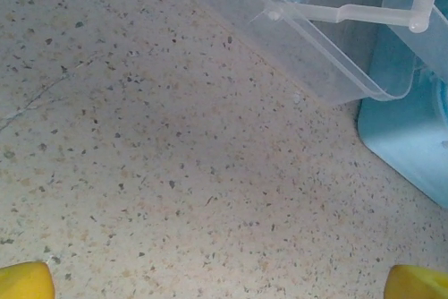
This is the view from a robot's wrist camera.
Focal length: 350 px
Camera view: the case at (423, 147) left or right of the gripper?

right

